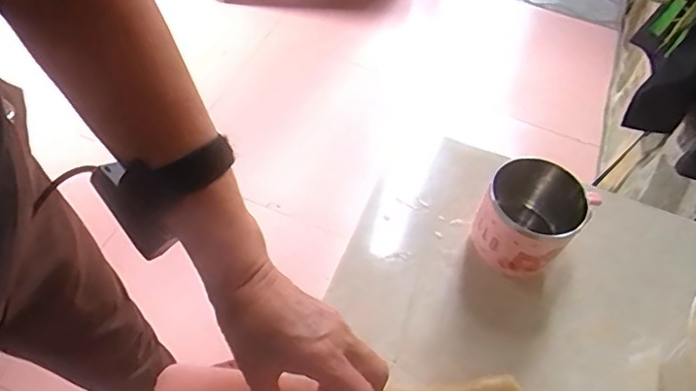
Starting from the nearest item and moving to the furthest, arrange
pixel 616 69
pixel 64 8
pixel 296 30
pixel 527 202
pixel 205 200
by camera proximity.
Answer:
pixel 64 8 → pixel 205 200 → pixel 527 202 → pixel 616 69 → pixel 296 30

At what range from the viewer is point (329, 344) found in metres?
0.357

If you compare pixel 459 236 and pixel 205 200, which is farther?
pixel 459 236

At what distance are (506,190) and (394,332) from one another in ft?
0.553

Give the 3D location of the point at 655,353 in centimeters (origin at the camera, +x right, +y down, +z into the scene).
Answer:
(25.1, 12.9, 44.0)

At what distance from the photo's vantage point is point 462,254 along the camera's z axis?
1.624 feet

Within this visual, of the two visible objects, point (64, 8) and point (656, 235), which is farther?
point (656, 235)

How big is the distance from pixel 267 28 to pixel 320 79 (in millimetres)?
235

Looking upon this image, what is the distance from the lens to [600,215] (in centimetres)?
50.4

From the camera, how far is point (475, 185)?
1.749 ft

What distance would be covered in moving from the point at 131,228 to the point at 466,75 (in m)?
1.859

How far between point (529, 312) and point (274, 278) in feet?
0.749

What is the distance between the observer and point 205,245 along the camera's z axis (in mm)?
349

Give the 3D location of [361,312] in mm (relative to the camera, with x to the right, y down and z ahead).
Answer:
(11, 100, 459)

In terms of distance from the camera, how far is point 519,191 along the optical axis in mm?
492

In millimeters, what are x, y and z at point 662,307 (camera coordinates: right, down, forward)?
(270, 96, 464)

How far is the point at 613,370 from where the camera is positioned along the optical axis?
43.6 centimetres

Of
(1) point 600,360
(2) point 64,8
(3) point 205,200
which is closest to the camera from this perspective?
(2) point 64,8

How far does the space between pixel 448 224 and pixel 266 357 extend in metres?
0.229

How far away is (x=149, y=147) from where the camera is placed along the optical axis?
0.321 meters

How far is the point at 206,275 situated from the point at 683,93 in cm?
90.1

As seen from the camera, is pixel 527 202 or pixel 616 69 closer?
pixel 527 202

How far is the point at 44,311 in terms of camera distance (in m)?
0.465
